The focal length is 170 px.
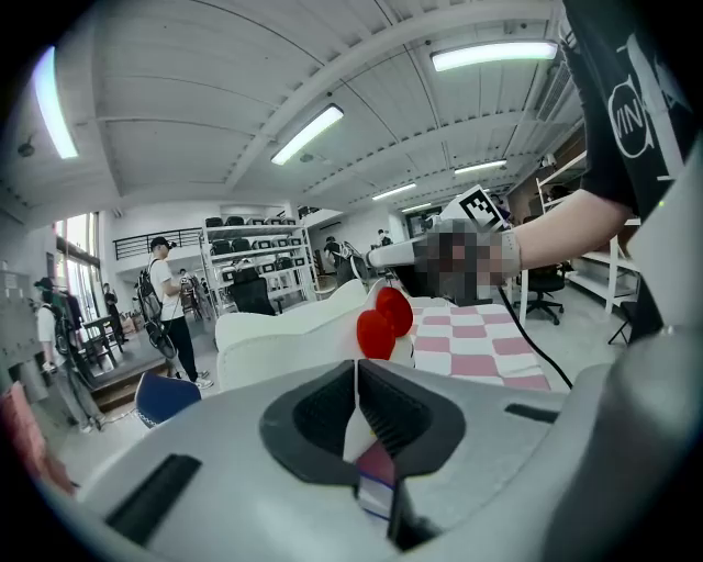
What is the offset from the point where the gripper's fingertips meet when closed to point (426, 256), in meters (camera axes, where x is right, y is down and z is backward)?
(0.086, -0.082, -0.091)

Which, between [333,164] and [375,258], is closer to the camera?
[375,258]

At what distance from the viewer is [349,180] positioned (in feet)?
12.42

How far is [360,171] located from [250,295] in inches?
127.78

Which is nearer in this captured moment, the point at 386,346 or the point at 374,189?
the point at 386,346

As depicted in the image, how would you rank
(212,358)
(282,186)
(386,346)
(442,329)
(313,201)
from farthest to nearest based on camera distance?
(313,201), (282,186), (212,358), (442,329), (386,346)

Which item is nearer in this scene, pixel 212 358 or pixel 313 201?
pixel 212 358

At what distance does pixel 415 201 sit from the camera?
5.14m

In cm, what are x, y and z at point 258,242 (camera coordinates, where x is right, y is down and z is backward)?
(-165.9, -65.1, -265.4)

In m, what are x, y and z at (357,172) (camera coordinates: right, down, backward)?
(0.097, -2.330, -3.274)

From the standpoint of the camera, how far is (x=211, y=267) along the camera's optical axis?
1.92 metres

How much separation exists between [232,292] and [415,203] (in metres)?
5.63

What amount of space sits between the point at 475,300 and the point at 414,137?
130.14 inches

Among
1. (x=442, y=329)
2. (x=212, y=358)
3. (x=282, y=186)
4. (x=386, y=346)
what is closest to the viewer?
(x=386, y=346)

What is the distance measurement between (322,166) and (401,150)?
1.57m

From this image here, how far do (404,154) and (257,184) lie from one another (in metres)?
3.12

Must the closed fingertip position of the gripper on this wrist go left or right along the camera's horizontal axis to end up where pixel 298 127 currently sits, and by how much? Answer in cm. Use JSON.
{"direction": "left", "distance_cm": 75.2}

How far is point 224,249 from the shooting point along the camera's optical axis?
214.8cm

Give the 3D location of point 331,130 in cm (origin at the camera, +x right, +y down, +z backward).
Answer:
(-31.7, -216.3, -191.5)

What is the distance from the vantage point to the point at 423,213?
16.990ft

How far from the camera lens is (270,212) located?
643.6cm

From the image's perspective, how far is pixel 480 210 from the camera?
18.0cm

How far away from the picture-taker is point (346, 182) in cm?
388.0

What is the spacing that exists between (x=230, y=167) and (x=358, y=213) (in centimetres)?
380.0

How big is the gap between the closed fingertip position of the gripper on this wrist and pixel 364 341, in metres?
0.04

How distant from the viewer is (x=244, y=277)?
2.04 m

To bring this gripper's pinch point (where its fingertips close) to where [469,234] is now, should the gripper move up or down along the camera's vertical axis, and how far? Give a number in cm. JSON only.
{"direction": "up", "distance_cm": 11.0}
